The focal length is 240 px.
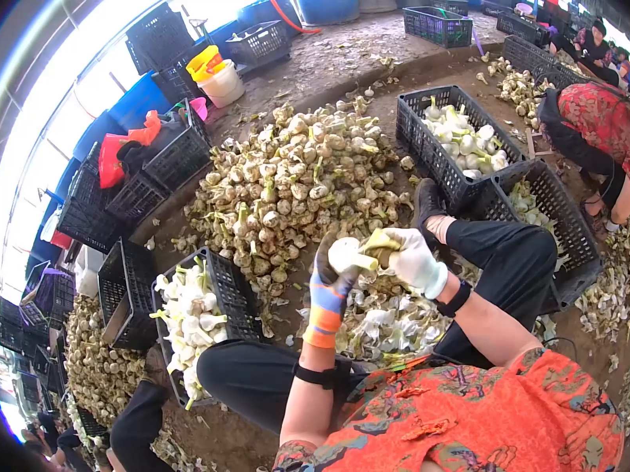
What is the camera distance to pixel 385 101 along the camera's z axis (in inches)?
41.10

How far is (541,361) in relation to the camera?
0.16m

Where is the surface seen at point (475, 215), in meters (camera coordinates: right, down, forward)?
(0.533, -0.075, 0.683)

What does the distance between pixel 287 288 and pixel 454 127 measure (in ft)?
2.52

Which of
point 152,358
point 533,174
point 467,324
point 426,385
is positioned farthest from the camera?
point 152,358

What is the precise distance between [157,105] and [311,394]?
201.5cm

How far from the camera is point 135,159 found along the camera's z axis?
0.81 m

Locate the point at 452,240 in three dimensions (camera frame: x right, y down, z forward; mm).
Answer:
(378, 10, 593)

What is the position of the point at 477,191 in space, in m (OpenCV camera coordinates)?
(0.505, -0.146, 0.631)

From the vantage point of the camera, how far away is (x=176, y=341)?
0.54 metres

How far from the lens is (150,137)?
0.83 m

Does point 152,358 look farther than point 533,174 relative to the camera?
Yes

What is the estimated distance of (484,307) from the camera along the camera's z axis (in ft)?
0.94

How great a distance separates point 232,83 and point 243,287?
1.06 metres

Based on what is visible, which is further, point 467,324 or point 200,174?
point 200,174

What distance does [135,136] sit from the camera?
78.4 cm

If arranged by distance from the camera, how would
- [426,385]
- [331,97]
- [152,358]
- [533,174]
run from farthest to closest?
[331,97] > [152,358] > [533,174] > [426,385]

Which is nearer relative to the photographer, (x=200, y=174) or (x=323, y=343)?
(x=323, y=343)

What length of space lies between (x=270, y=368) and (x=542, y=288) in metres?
0.54

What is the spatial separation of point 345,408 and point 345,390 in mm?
36

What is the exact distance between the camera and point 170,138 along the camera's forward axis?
0.88 meters

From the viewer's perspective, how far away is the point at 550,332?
0.46m

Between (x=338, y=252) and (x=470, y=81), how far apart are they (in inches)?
55.80
